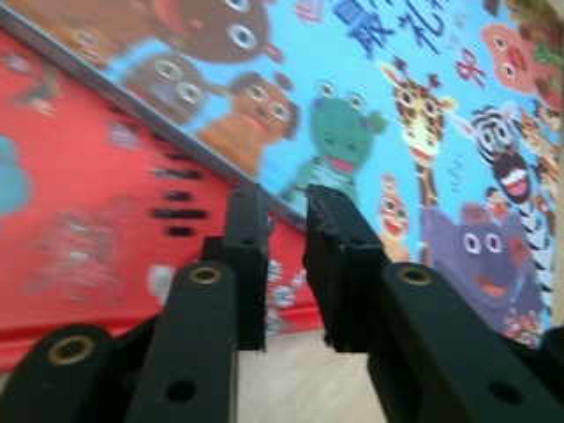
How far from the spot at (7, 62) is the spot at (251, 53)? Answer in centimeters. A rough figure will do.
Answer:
8 centimeters
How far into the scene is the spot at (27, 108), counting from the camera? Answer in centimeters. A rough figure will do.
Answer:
10 centimeters
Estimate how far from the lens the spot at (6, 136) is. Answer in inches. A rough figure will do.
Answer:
4 inches
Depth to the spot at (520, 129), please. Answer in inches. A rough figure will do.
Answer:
9 inches
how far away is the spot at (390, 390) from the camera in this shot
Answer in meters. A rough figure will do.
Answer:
0.07 meters
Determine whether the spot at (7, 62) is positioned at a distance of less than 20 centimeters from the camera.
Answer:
yes
